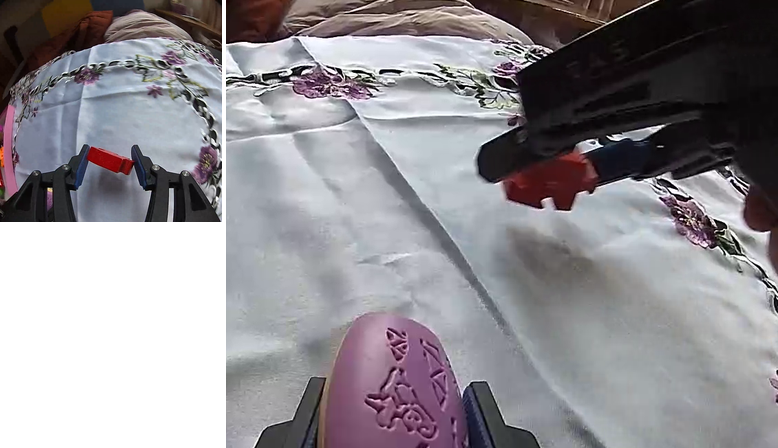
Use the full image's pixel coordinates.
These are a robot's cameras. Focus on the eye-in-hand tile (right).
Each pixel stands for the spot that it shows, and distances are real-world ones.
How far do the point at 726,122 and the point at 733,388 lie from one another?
12.4cm

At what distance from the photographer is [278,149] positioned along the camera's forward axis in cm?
20.3

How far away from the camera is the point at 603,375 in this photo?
154 mm

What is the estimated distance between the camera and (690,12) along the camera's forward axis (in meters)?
0.094

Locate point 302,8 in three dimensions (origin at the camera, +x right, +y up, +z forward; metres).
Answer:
(-0.275, 0.340, 0.532)

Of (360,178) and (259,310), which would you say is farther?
(360,178)

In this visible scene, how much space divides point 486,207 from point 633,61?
0.126 meters

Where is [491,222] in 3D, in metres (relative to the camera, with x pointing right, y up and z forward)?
(-0.005, 0.001, 0.208)

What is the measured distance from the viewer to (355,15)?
523 millimetres

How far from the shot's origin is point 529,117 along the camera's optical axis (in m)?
0.134

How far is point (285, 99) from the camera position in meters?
0.250

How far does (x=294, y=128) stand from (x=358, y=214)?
89 mm

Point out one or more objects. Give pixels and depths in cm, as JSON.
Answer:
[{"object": "red block", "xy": [545, 188], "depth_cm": 21.0}, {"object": "pale embroidered tablecloth", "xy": [243, 227], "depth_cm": 15.1}]

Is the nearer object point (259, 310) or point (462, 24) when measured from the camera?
point (259, 310)

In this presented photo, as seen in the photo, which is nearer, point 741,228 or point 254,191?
point 254,191

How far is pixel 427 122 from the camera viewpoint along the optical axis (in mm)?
278

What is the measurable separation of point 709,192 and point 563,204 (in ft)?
0.717

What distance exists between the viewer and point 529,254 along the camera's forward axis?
199 mm
